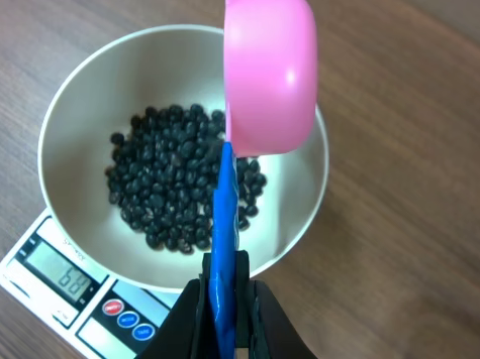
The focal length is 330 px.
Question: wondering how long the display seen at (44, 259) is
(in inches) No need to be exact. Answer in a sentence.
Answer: My estimate is 2 inches.

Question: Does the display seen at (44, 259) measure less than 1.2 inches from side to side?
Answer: yes

